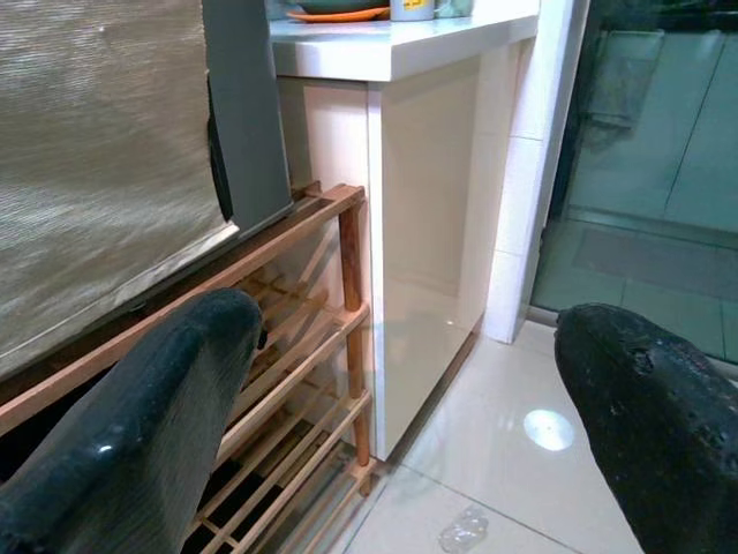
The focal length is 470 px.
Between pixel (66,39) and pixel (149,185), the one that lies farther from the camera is pixel (149,185).
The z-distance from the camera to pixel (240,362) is 10cm.
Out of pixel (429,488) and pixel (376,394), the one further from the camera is pixel (429,488).
